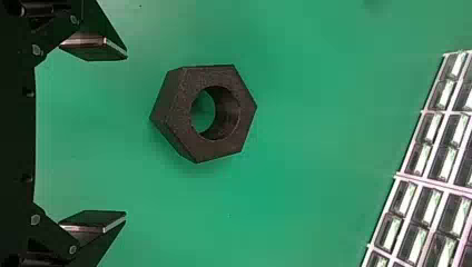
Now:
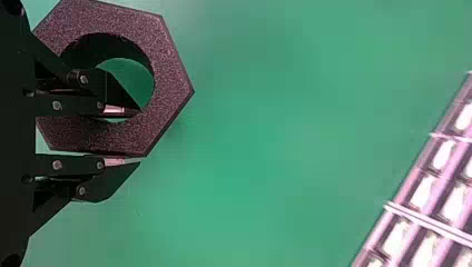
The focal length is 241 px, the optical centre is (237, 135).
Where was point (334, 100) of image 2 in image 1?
[350, 100]
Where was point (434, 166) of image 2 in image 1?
[428, 138]
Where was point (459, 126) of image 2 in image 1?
[442, 102]
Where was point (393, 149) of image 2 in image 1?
[395, 129]
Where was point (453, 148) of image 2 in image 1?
[440, 121]
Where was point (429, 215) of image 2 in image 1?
[430, 177]
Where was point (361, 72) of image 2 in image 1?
[367, 73]
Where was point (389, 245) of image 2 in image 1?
[403, 207]
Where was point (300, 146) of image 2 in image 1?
[330, 141]
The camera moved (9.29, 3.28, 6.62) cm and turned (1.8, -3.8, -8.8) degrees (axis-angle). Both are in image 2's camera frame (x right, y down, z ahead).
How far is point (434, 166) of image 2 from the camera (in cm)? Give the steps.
Same point in image 1: (428, 138)
Lens distortion: small
With the camera's turn undone = (428, 138) rotated by (-1.8, 3.8, 8.8) degrees = (453, 178)
Shift in x = 453 − 434 = 19 px
Pixels from centre = 453 − 237 = 216 px
Depth = (focal length × move right − pixels from centre × move ahead) ÷ shift = (241 × 9.29 − 216 × 6.62) ÷ 19 = (2238.89 − 1429.92) ÷ 19 = 808.97 ÷ 19 = 42.6 cm
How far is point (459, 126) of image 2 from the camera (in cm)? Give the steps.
Same point in image 1: (442, 102)
Lens distortion: small
With the camera's turn undone = (442, 102) rotated by (-1.8, 3.8, 8.8) degrees = (473, 143)
Shift in y = 143 − 126 = 17 px
Pixels from centre = 143 − 135 = 8 px
Depth = (focal length × move down − pixels from centre × move ahead) ÷ shift = (241 × 3.28 − 8 × 6.62) ÷ 17 = (790.48 − 52.96) ÷ 17 = 737.52 ÷ 17 = 43.4 cm
